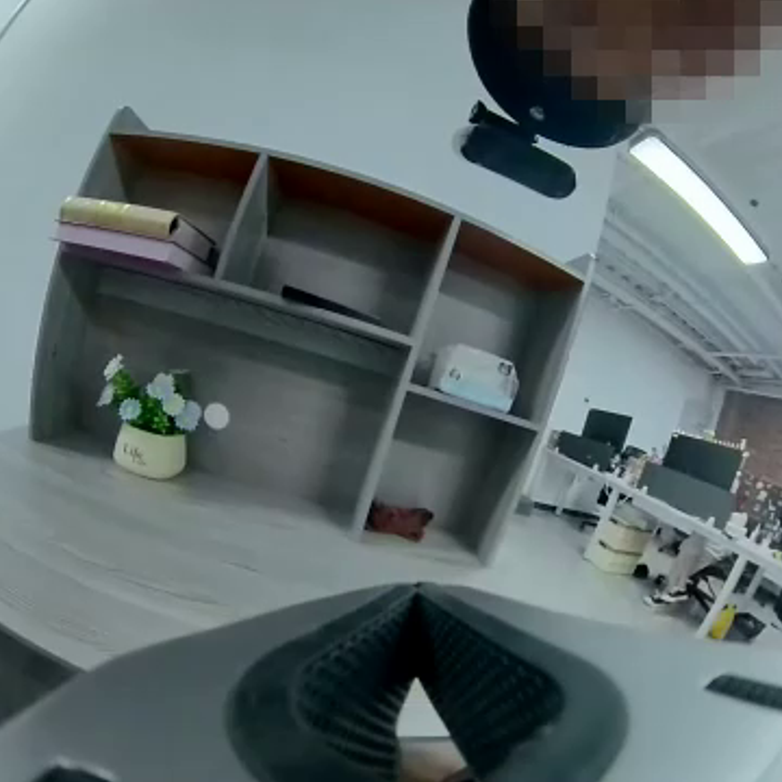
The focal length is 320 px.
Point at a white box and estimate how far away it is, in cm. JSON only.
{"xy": [474, 376], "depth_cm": 52.3}
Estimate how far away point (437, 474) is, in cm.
63.8
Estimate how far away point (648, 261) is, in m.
2.375
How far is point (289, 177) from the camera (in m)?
0.412
